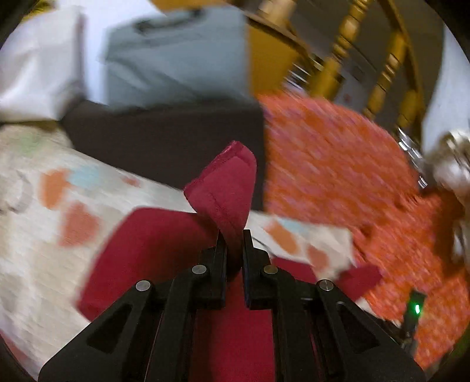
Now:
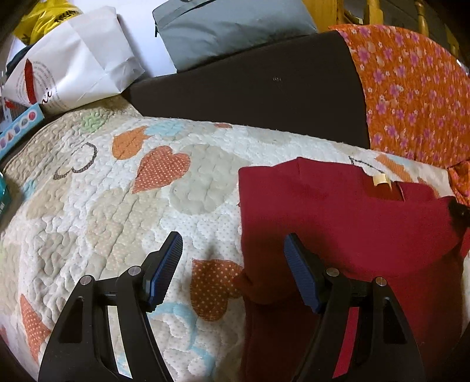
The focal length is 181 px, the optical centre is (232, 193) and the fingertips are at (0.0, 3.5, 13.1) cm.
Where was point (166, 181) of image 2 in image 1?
[78, 240]
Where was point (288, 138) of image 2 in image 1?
[182, 206]
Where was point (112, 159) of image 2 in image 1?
[40, 205]
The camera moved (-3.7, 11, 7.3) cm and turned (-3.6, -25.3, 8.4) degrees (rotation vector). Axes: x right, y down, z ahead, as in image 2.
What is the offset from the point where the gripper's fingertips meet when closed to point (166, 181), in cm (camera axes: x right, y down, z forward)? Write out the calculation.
Match in image 1: (78, 240)
Lens distortion: too large to triangulate
Depth ≈ 23.5 cm
Right of the camera ≈ -9.0 cm
Down from the camera ≈ -1.6 cm
Offset = (right, down, depth) - fingertips = (-9.0, -1.6, 23.5) - (0.0, 3.5, 13.1) = (-9.0, -5.1, 10.4) cm
Between the fingers? no
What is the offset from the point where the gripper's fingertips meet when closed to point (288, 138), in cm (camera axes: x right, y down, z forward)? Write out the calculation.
Match in image 1: (182, 206)
Lens distortion: too large to triangulate
Depth ≈ 31.9 cm
Right of the camera ≈ 10.4 cm
Down from the camera ≈ -10.2 cm
Offset = (right, down, depth) - fingertips = (10.4, -10.2, 31.9) - (0.0, 3.5, 13.1) = (10.4, -13.7, 18.8) cm
Between the fingers? no
